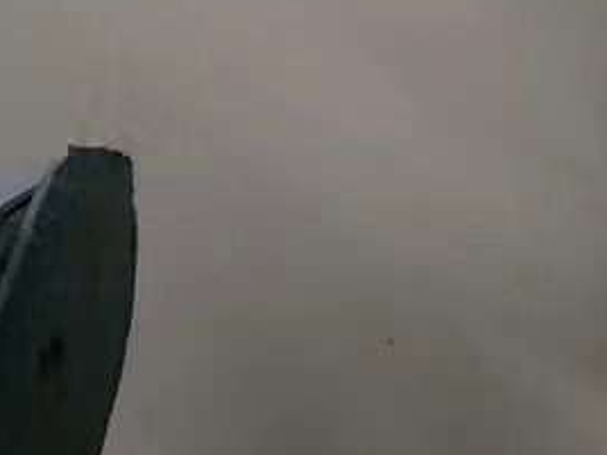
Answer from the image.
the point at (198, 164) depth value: 24.9 cm
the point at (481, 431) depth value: 20.1 cm
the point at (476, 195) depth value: 25.7 cm
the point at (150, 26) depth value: 29.4 cm
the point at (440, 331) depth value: 22.0 cm
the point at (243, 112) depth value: 26.9 cm
